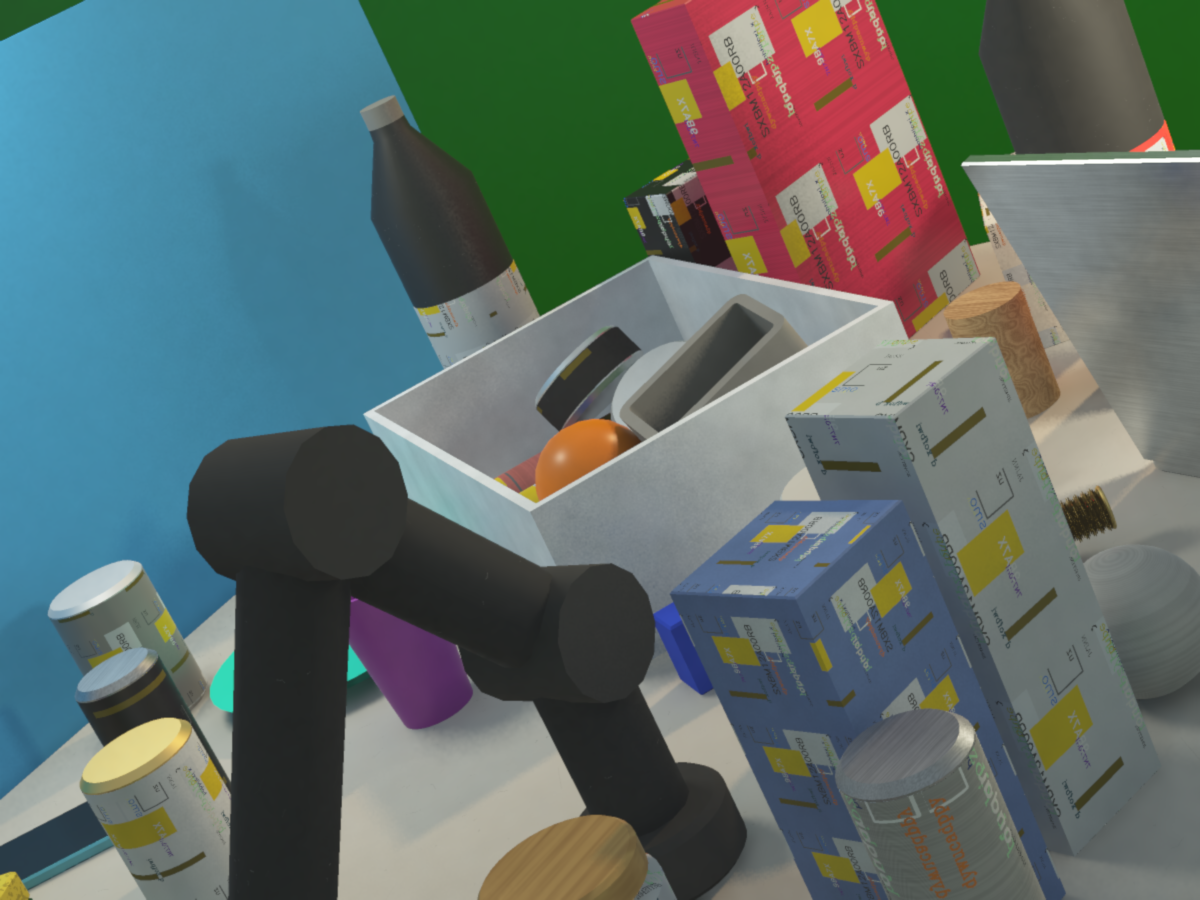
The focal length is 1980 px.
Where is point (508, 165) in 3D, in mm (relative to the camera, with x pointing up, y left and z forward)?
(539, 173, 3761)

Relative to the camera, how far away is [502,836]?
1.068m

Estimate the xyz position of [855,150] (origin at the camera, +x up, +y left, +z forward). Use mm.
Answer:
(221, -189, 1467)

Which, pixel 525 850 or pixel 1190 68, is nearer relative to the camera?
pixel 525 850

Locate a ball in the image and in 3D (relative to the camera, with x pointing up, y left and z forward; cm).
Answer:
[1150, 615], at (-7.4, -24.5, 88.4)

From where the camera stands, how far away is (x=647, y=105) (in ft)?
11.918

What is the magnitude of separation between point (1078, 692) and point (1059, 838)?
0.205 ft

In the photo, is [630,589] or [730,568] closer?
[730,568]

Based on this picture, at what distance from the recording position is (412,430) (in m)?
1.500

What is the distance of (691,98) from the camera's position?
4.580 feet

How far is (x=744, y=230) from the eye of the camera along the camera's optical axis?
1.430 metres

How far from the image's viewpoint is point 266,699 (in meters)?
0.829

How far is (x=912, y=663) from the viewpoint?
2.495 ft

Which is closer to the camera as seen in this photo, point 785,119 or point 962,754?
point 962,754

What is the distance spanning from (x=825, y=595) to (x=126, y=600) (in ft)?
2.591

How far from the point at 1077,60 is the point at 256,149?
81.9cm

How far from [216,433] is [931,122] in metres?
2.143

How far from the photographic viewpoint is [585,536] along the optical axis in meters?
1.158
